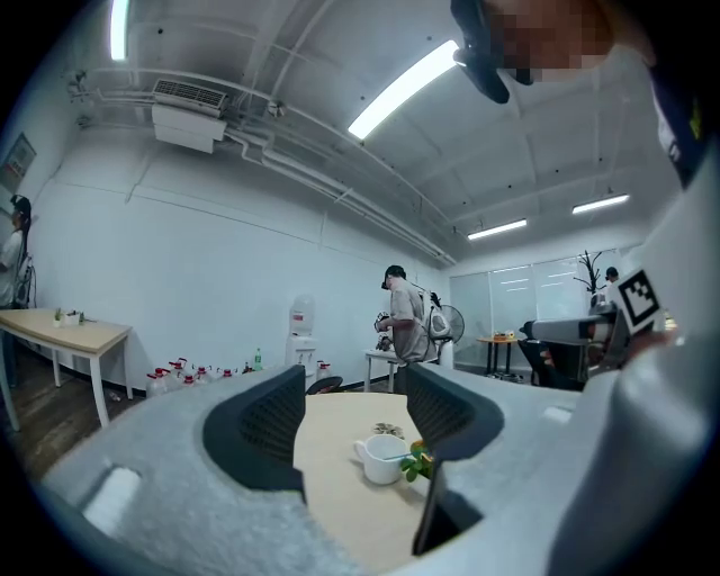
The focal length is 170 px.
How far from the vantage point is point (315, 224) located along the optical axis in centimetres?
237.6

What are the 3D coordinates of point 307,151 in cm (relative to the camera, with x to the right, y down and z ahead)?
(-80.9, -205.1, 213.9)

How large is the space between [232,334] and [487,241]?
18.412 feet

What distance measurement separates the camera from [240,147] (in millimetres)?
1557

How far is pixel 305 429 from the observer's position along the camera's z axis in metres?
0.44

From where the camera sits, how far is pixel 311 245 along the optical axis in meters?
2.29

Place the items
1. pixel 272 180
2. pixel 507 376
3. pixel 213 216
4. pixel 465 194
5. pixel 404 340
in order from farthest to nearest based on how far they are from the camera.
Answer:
pixel 465 194 → pixel 507 376 → pixel 272 180 → pixel 213 216 → pixel 404 340

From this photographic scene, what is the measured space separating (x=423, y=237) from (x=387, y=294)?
1.35m

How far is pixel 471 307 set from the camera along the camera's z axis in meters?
3.98

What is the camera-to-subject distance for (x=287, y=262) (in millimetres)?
2046

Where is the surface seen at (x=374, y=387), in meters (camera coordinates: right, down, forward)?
(0.220, 1.700, 2.572)

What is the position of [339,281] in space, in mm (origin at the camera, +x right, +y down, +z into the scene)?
(-322, -55, 2519)

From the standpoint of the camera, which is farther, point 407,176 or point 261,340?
point 407,176

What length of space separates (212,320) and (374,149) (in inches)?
127.43

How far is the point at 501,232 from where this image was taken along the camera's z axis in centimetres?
363.9

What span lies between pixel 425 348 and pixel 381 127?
285.6 centimetres

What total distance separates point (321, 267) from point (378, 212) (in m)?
1.22

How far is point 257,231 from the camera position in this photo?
1.83m

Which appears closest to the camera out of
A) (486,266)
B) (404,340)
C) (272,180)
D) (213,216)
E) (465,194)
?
(404,340)

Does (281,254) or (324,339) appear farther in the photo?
(324,339)

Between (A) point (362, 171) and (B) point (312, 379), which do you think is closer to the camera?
(B) point (312, 379)

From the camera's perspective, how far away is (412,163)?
8.407ft

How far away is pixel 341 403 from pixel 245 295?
5.322 ft
